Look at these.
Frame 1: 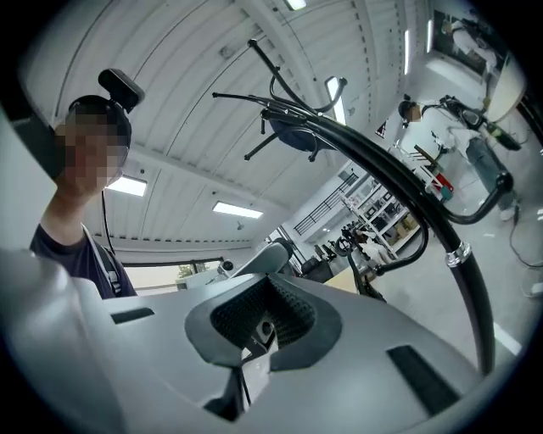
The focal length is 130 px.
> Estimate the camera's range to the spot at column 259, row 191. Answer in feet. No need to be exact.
9 ft
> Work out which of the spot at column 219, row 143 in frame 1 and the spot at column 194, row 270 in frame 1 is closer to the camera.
the spot at column 219, row 143 in frame 1
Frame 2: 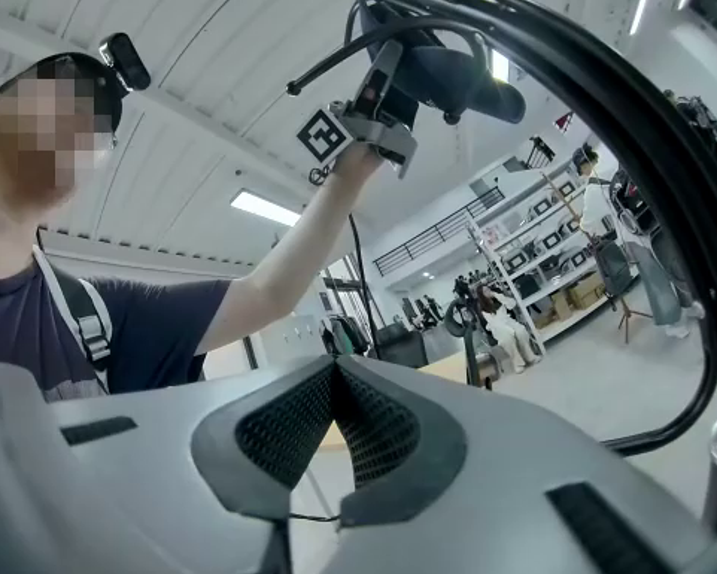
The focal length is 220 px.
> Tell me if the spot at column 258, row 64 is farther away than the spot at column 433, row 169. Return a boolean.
false
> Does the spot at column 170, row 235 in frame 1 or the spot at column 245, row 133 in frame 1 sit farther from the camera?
the spot at column 170, row 235 in frame 1
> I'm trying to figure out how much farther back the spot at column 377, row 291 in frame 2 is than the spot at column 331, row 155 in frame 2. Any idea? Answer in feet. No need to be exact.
16 ft
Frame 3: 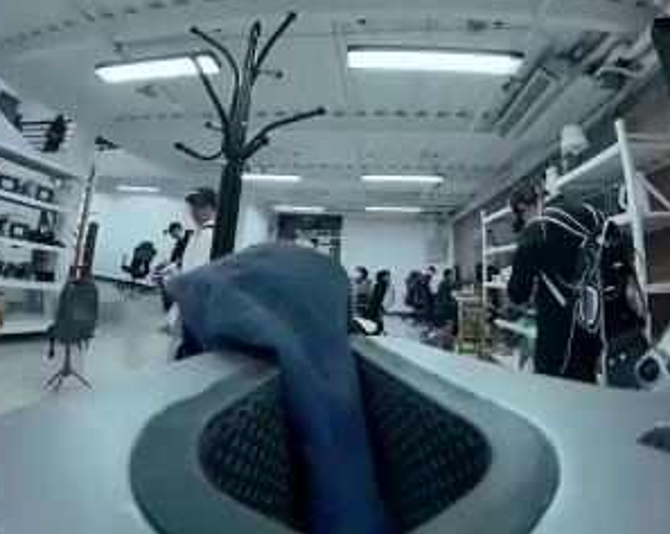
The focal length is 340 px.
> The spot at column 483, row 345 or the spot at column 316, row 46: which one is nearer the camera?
the spot at column 316, row 46
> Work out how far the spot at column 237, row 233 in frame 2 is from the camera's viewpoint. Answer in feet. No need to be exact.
8 ft
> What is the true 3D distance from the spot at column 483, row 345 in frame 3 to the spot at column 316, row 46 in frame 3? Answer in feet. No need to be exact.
13 ft
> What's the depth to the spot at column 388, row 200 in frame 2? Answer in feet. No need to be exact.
10 ft
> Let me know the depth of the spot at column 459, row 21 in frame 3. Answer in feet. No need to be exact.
6 ft
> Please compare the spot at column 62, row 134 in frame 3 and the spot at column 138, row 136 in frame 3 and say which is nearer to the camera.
the spot at column 138, row 136 in frame 3
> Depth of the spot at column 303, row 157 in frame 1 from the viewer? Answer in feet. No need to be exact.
8 ft
